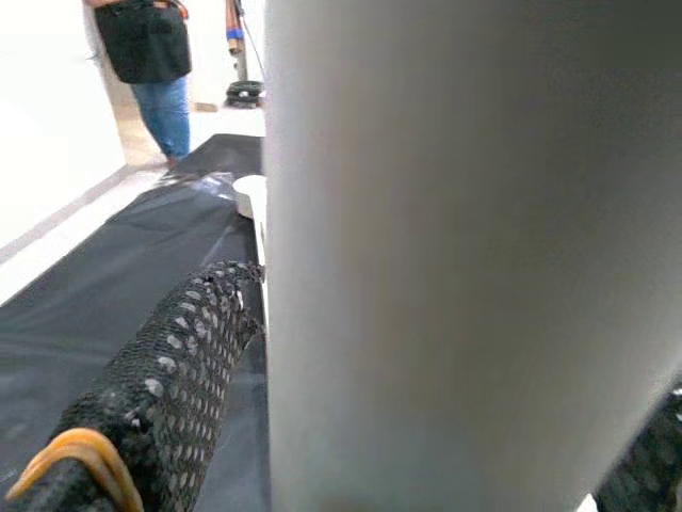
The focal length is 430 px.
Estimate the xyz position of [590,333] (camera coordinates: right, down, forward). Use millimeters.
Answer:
(27, 9, 47)

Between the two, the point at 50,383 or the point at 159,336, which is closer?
the point at 159,336

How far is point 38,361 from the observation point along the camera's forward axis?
1.103ft

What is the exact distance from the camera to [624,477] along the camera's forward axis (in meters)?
0.065

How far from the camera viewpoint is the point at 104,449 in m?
0.054

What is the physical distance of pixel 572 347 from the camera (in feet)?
0.157

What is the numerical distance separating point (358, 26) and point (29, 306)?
453 mm

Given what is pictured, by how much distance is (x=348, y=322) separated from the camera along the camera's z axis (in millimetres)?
51

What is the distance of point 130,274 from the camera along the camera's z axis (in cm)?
43.5

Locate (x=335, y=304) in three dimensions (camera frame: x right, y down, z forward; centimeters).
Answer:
(-0.1, 0.6, 5.1)

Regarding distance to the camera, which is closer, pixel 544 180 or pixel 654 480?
pixel 544 180

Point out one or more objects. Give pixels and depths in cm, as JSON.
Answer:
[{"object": "leg", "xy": [469, 256], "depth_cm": 4.4}]

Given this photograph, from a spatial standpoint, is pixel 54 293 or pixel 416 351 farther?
pixel 54 293

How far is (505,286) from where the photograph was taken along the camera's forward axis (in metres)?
0.045

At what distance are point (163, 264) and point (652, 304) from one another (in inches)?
18.34

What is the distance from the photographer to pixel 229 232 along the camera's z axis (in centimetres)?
51.8

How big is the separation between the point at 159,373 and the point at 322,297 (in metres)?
0.028
